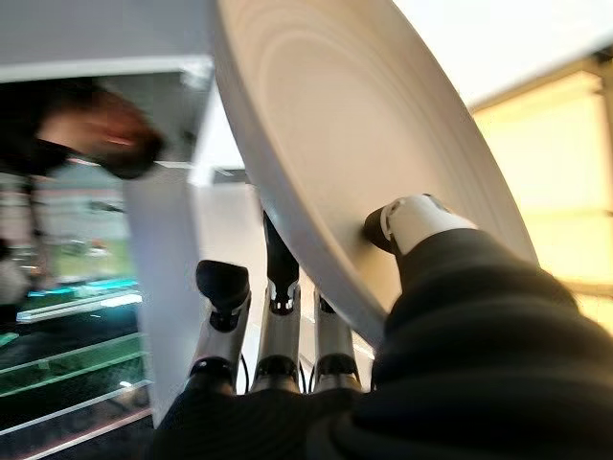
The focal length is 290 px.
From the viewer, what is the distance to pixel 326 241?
73 millimetres

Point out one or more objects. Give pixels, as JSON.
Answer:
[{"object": "beige plate", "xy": [383, 144]}]

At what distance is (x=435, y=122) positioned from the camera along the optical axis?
0.19 meters

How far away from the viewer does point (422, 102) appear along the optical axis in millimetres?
188

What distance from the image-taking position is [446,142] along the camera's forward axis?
19.0cm

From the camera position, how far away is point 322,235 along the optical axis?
0.07m
